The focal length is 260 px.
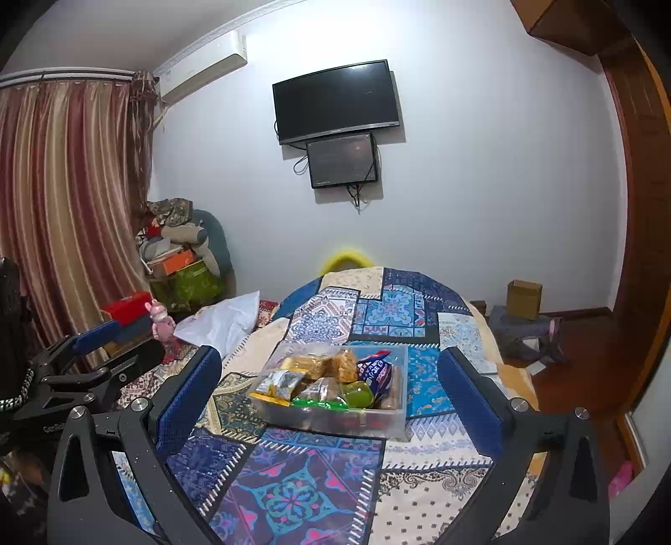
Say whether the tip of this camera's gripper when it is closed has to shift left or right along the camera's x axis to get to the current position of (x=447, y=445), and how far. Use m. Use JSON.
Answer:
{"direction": "right", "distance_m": 0.175}

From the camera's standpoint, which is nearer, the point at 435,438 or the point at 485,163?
the point at 435,438

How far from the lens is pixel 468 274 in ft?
4.706

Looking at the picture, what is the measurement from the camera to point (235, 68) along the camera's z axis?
4.406ft

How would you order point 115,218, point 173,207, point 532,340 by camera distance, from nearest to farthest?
point 532,340 → point 115,218 → point 173,207

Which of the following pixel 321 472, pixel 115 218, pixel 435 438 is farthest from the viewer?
pixel 115 218

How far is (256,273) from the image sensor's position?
1.869 meters

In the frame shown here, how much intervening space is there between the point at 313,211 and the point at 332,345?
1152 millimetres

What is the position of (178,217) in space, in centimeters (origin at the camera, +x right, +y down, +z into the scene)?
(-116.0, -47.7, 174.5)

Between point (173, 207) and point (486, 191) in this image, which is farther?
point (173, 207)

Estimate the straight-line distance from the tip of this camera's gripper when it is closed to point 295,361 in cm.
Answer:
33.3

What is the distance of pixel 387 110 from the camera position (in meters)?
1.167

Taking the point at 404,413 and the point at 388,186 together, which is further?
the point at 388,186

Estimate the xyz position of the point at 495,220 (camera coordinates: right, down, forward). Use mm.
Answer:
(978, -342, 1268)

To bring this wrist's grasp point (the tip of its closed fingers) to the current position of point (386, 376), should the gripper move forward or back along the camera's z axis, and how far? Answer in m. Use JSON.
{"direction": "forward", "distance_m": 0.235}

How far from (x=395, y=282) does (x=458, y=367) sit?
0.714 m

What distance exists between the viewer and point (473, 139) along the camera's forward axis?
1144mm

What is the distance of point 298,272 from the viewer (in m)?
1.769

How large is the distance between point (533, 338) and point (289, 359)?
1287 mm

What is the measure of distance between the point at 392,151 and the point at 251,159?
0.926 metres

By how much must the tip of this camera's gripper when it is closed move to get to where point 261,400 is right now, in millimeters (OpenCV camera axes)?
(-106, 155, 238)

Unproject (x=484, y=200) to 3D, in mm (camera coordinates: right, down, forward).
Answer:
(897, -451, 1252)

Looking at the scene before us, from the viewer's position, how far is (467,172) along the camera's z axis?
1.228 meters

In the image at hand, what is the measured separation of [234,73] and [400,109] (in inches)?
48.33

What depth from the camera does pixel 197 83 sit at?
1.415 meters

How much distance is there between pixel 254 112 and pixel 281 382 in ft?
5.649

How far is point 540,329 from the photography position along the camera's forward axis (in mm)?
1003
